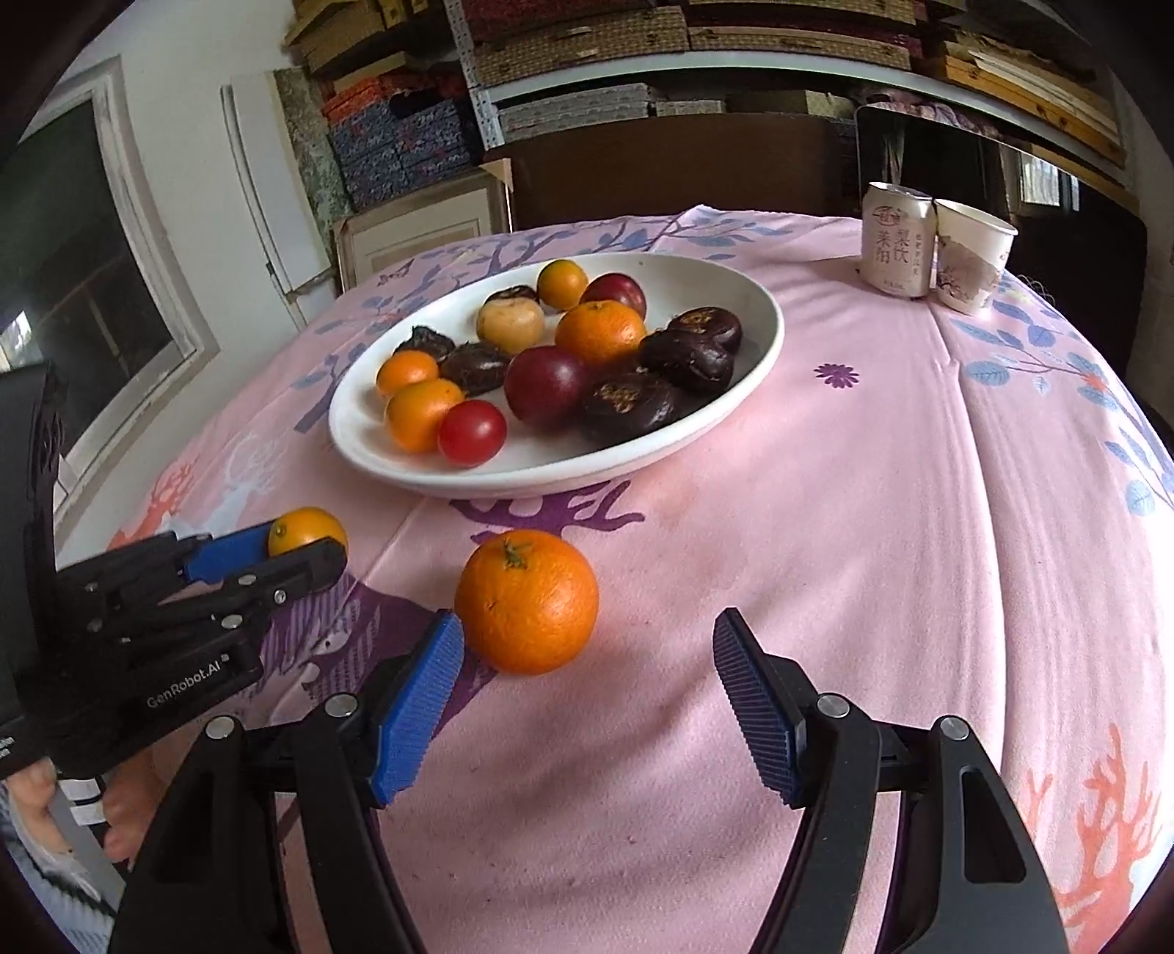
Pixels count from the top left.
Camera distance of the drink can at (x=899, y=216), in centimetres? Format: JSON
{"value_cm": 22.7}
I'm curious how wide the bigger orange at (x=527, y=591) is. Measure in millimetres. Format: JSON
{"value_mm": 42}
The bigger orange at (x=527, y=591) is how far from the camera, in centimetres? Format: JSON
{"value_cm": 12.3}
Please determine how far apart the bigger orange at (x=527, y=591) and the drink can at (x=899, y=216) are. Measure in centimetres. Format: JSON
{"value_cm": 35.7}
